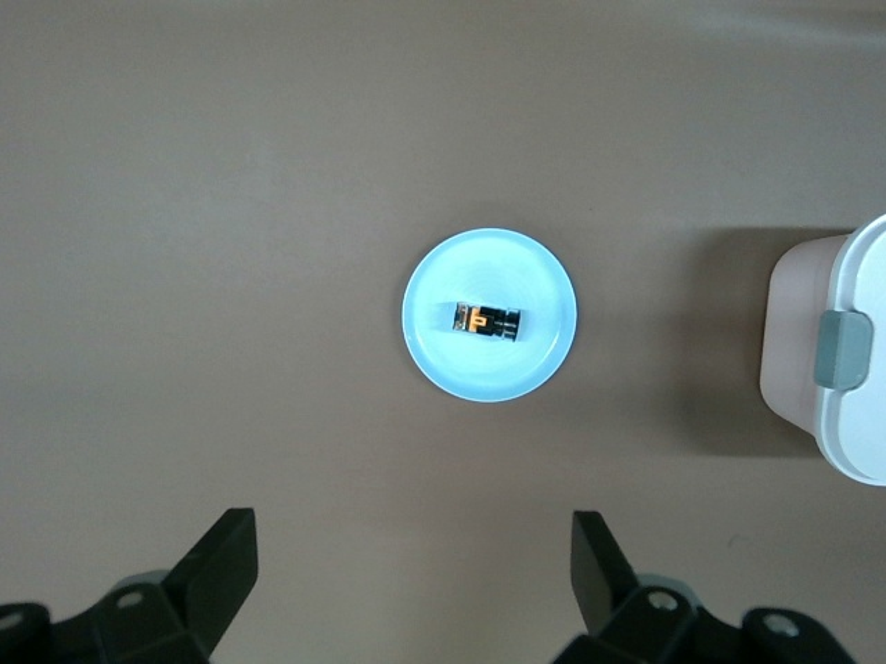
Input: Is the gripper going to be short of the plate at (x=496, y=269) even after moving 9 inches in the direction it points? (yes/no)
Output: yes
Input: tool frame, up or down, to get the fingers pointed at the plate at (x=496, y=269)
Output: up
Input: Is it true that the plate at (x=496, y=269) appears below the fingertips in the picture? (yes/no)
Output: no
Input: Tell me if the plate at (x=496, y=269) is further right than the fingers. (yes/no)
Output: yes
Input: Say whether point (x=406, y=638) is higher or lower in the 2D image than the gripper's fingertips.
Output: lower
